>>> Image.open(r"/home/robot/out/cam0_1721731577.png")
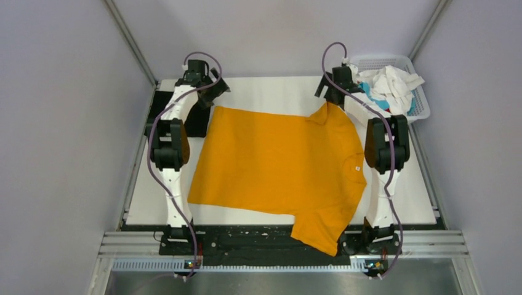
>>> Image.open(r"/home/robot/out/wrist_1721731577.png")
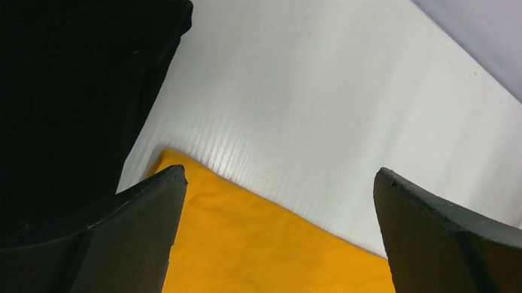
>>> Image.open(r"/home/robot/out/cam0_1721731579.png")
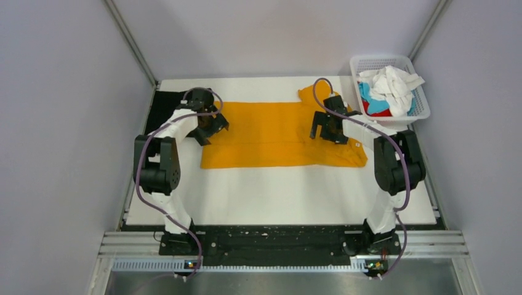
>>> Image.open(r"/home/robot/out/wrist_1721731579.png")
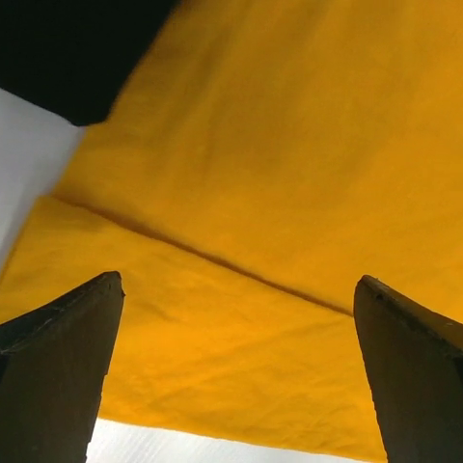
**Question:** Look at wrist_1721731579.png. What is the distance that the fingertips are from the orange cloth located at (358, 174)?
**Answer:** 8.3 centimetres.

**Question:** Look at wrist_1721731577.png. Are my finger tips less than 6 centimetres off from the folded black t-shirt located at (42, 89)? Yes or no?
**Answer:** No.

